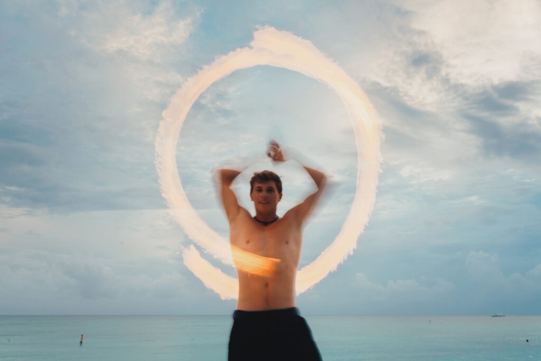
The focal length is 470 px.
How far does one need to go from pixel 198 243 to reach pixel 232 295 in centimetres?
94

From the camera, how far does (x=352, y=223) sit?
7309 millimetres

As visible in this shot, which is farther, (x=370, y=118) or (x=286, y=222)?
(x=370, y=118)

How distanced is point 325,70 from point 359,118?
3.31 feet

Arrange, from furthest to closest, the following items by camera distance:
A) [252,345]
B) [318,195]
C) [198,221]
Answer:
[198,221]
[318,195]
[252,345]

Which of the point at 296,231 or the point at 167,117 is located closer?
the point at 296,231

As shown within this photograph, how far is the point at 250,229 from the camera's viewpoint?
5.81 metres

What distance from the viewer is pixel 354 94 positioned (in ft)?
26.4

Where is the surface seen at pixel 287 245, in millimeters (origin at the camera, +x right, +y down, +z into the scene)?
(207, 782, 5664)

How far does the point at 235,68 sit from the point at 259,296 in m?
4.14

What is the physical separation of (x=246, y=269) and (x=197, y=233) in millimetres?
1861

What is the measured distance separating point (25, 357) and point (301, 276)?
2463 inches

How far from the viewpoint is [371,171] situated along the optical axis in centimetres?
750

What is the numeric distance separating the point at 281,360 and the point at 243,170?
2.44 metres

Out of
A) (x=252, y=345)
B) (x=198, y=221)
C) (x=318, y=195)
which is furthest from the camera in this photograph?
(x=198, y=221)

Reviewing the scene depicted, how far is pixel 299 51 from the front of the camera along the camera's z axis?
802cm

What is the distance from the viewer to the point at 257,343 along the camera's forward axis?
510 centimetres

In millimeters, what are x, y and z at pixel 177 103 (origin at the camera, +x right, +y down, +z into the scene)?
(-1545, -1269, 7797)

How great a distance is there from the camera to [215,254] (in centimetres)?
711

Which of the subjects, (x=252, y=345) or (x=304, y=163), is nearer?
(x=252, y=345)

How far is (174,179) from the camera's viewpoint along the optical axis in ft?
24.1

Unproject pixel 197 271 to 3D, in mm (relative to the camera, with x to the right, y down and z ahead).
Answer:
(-1106, 1374, 7113)

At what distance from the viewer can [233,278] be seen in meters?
7.15
